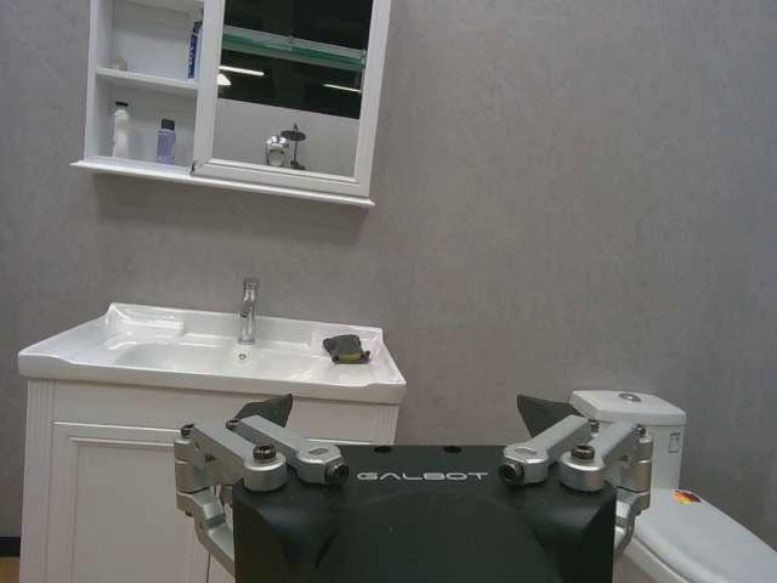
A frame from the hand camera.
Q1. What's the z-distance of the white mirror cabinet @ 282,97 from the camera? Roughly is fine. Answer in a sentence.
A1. It's about 123 centimetres away.

